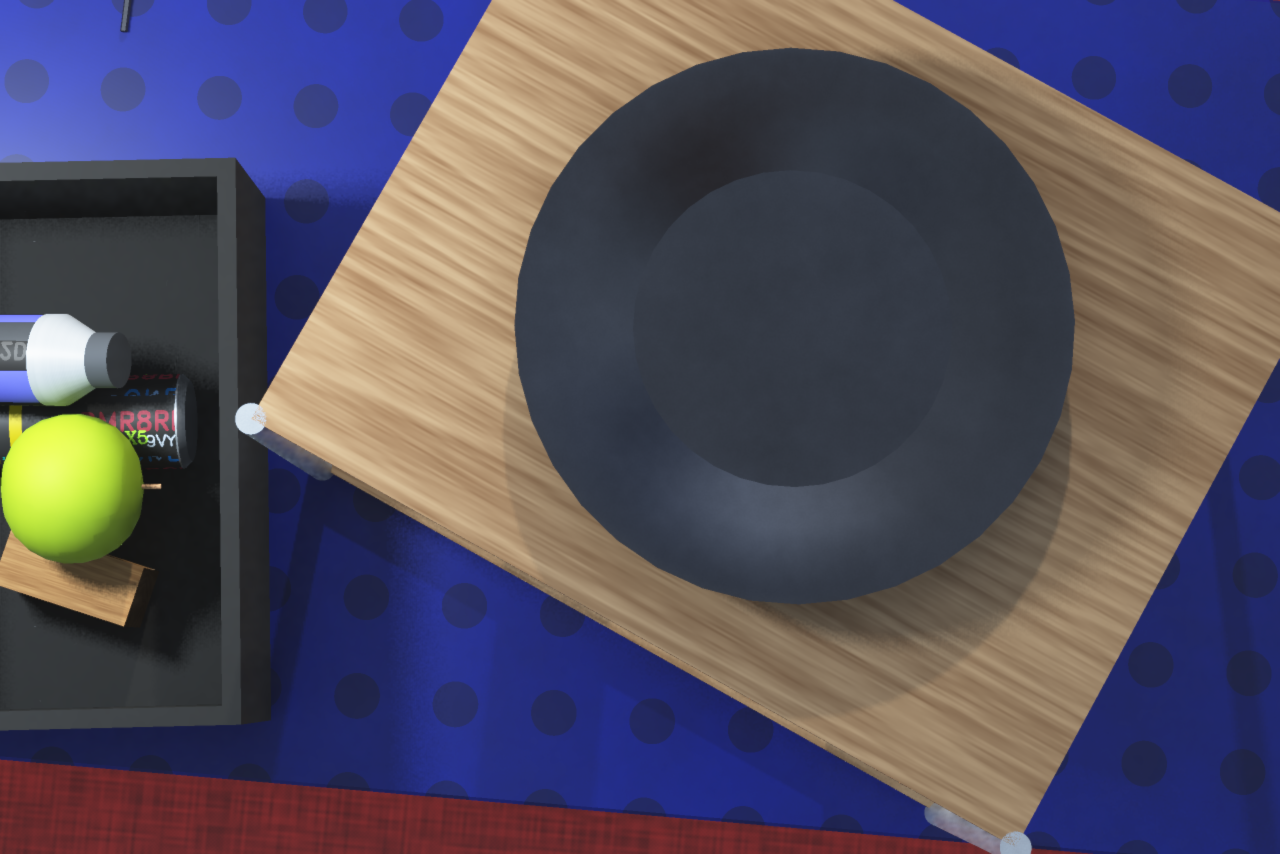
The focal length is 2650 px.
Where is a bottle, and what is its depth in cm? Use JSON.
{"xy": [57, 359], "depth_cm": 140.8}
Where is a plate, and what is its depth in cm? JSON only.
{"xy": [794, 326], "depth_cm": 122.0}
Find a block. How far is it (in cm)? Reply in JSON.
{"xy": [81, 583], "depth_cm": 145.4}
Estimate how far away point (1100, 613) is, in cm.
121.3
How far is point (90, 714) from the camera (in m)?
1.380
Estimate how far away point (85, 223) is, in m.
1.522
